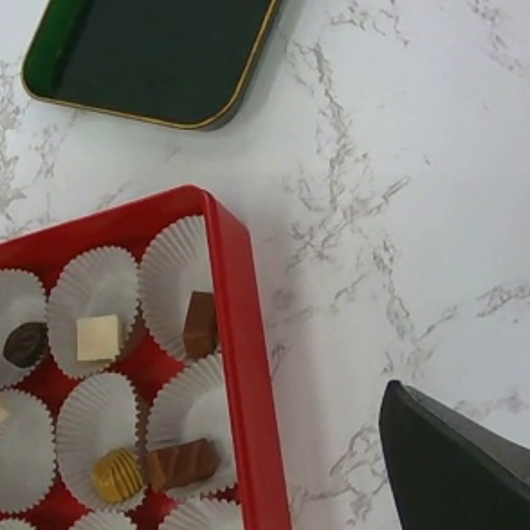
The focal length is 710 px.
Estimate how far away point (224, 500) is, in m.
0.37
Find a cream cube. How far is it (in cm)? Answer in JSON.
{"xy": [98, 334], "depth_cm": 43.6}
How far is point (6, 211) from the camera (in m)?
0.52
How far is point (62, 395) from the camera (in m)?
0.44
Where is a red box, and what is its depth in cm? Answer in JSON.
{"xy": [130, 226], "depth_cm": 42.0}
